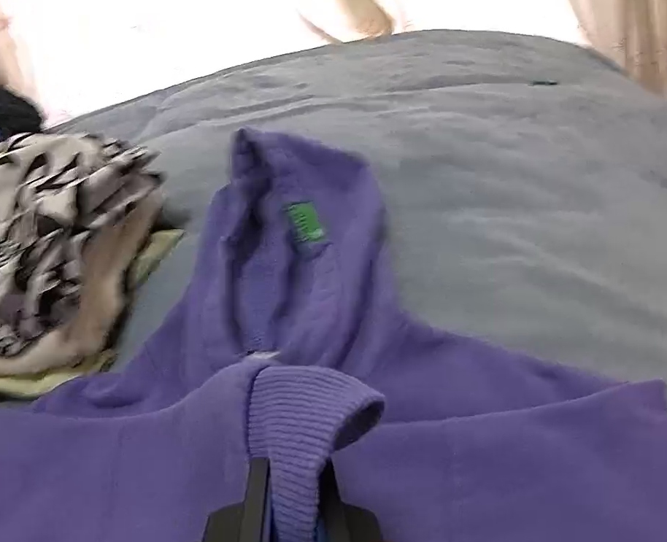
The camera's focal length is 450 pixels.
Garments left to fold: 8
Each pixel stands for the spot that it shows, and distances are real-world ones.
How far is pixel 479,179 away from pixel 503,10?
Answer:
Approx. 30.8 inches
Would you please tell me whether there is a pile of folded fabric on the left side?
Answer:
Yes, there is a pile of folded fabric on the left.
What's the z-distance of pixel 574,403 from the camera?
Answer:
Approx. 9.6 inches
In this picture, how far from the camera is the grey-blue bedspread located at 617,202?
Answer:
Approx. 15.9 inches
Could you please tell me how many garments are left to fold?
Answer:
There are 8 garments left to fold.
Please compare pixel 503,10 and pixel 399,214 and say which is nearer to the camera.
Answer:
Pixel 399,214
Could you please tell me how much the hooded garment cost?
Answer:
Sorry, the photo can't show that.
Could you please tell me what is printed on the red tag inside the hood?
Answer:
The tag is green, not red.
